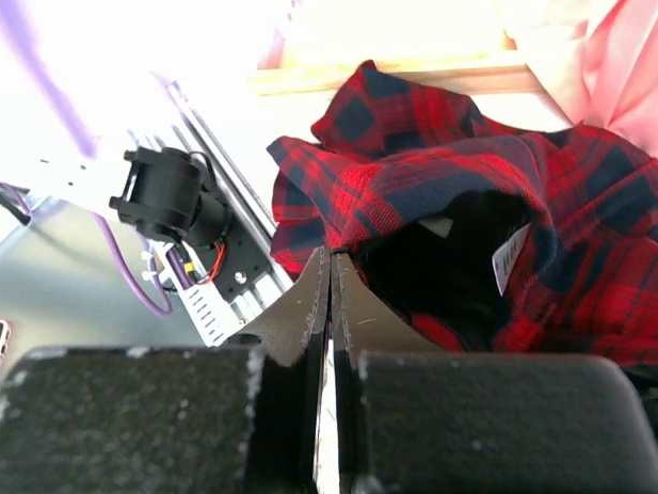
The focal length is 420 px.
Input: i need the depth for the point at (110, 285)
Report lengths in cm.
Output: ~58.0cm
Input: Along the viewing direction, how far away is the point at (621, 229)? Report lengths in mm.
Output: ~330mm
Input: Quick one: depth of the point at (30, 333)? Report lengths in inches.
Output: ~23.3in
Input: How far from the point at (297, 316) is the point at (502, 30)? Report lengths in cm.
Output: ~50.4cm
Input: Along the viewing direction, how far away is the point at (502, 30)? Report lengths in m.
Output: ~0.475m
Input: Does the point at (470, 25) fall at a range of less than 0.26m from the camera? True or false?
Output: false
